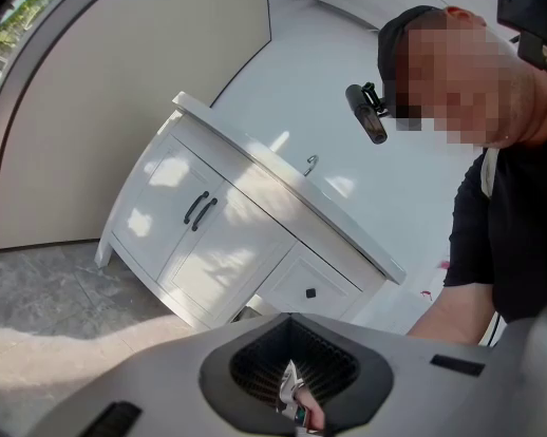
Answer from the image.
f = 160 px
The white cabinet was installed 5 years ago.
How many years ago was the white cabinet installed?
The white cabinet was installed 5 years ago.
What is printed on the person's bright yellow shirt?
The person's shirt is black, not yellow, and no print can be seen on it.
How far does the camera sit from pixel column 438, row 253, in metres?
0.877 m
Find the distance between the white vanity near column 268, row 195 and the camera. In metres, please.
0.494 m
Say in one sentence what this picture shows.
A tilted wide-angle view shows a white cabinet with dark handles against a pale wall, a person in a black shirt and cap at the right, and a gripper at the bottom edge.
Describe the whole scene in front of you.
The view is tilted, with a white cabinet with a countertop and a faucet standing on a grey floor against a pale wall, with patches of sunlight falling on it. A person wearing a black short-sleeved shirt and a dark cap is at the right, with a small black device attached near the head and the face pixelated. Grey and black parts of your gripper fill the bottom of the view.
